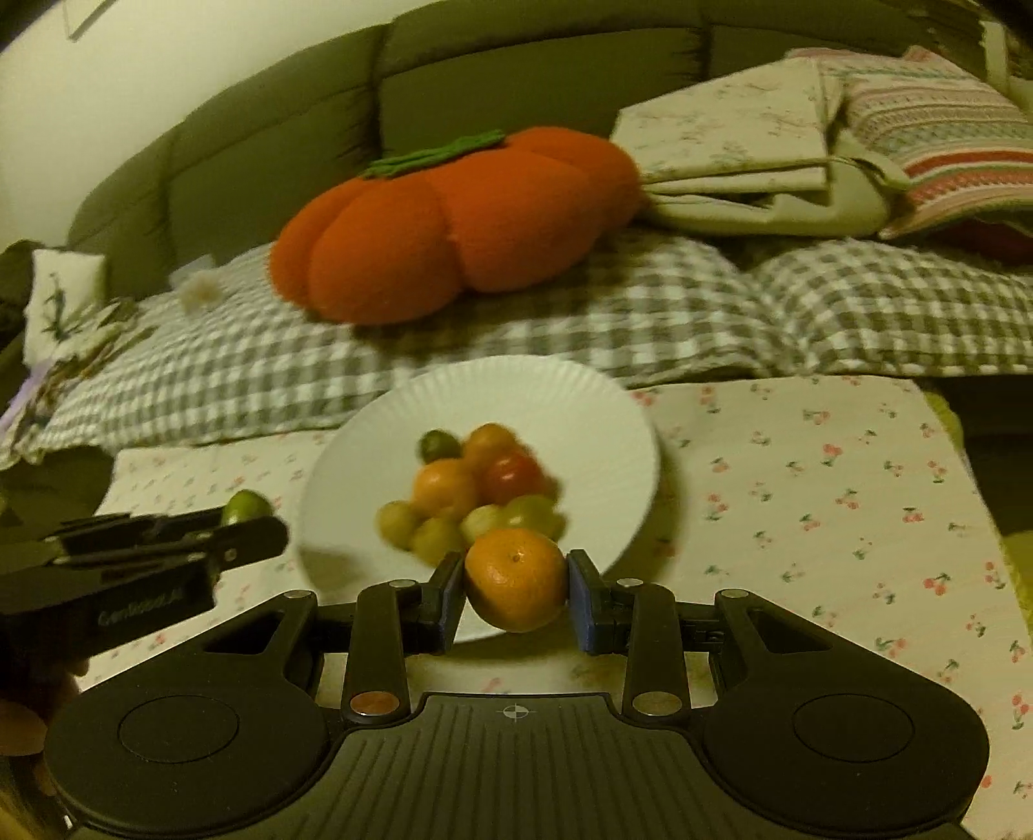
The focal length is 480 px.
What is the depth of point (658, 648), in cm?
7.2
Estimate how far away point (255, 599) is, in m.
0.272
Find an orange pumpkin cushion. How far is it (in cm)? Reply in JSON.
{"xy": [507, 217], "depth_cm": 31.3}
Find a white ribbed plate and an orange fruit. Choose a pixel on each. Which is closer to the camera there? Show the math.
White ribbed plate: pixel (586, 430), depth ≈ 29.0 cm
Orange fruit: pixel (514, 567), depth ≈ 12.4 cm
Depths: 12.4 < 29.0
Closer to the camera: orange fruit
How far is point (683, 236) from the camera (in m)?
0.449
